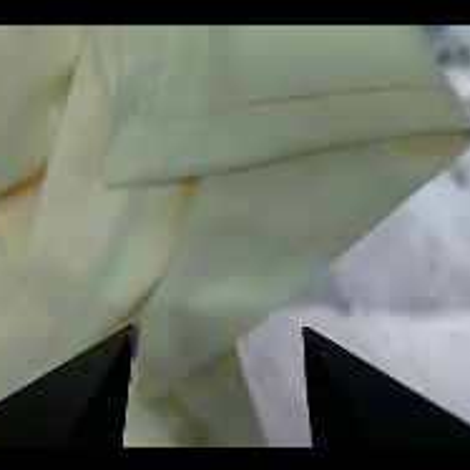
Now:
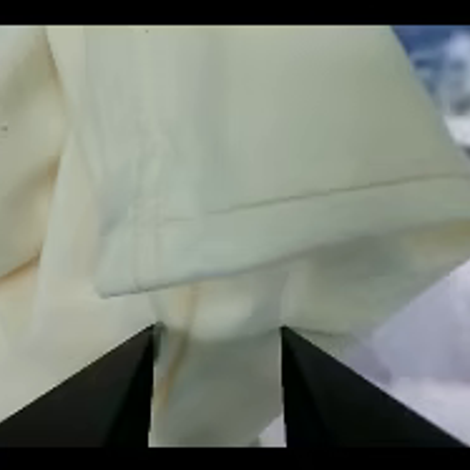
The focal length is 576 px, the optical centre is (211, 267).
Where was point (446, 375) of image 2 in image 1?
[400, 304]
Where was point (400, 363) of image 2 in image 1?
[361, 292]
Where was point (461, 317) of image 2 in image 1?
[419, 252]
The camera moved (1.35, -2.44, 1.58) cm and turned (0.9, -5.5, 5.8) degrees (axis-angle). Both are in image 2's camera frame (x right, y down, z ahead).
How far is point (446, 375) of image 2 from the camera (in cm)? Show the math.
In image 1: (400, 304)
Lens distortion: small
Without the rotation = (400, 304) rotated by (-0.9, 5.5, -5.8) degrees = (467, 292)
Shift in y = 292 - 375 = -83 px
Pixels from centre = 292 - 267 = 25 px
Depth = (focal length * move down - pixels from centre * move ahead) / shift = (576 * (-2.44) - 25 * 1.58) / (-83) = (-1405.44 - 39.5) / (-83) = -1444.94 / (-83) = 17.4 cm
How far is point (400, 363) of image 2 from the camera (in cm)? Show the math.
In image 1: (361, 292)
Lens distortion: small
Without the rotation = (361, 292) rotated by (-0.9, 5.5, -5.8) degrees = (424, 283)
Shift in y = 283 - 363 = -80 px
Pixels from centre = 283 - 267 = 16 px
Depth = (focal length * move down - pixels from centre * move ahead) / shift = (576 * (-2.44) - 16 * 1.58) / (-80) = (-1405.44 - 25.28) / (-80) = -1430.72 / (-80) = 17.9 cm
